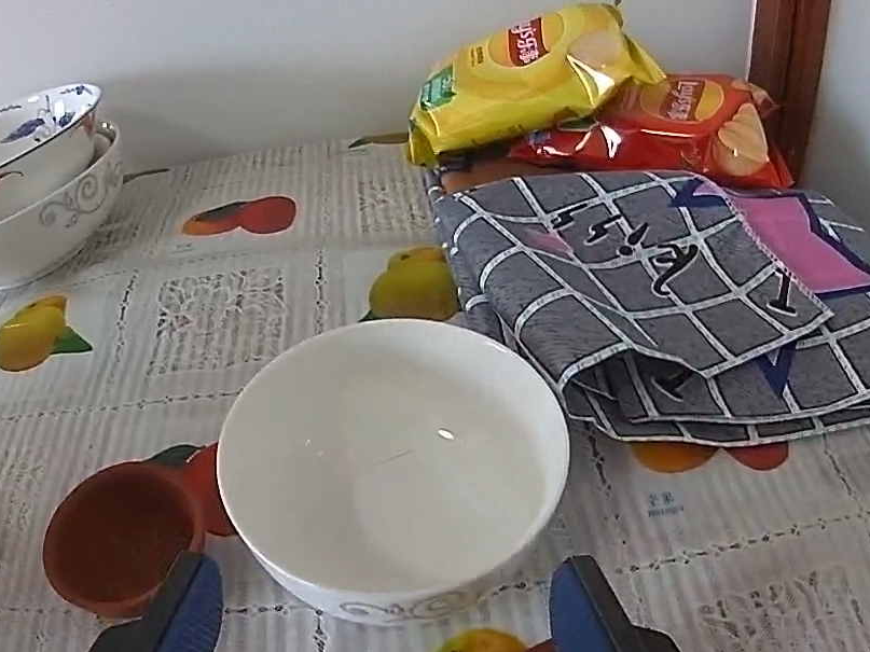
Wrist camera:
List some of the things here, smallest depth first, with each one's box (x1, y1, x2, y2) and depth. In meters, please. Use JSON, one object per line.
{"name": "small brown bowl", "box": [42, 461, 206, 619], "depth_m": 0.260}
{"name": "large white bowl", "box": [217, 319, 569, 625], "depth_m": 0.268}
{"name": "red chip bag", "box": [508, 73, 793, 189], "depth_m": 0.382}
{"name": "yellow chip bag", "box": [410, 3, 664, 164], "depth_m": 0.403}

